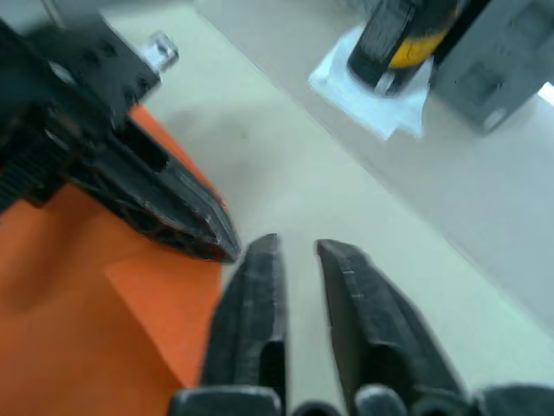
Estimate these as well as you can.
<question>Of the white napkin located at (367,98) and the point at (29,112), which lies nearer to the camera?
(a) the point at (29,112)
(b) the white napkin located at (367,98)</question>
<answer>a</answer>
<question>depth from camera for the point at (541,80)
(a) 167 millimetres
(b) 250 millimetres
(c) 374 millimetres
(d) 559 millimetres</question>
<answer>b</answer>
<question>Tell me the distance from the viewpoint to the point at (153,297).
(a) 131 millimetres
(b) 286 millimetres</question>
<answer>a</answer>
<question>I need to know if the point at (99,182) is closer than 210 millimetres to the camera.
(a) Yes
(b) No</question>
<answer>a</answer>
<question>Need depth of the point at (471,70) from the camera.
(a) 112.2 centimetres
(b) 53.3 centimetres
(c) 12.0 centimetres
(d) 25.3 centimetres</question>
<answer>d</answer>
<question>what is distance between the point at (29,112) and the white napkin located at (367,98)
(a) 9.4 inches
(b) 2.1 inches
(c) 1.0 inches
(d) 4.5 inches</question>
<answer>a</answer>
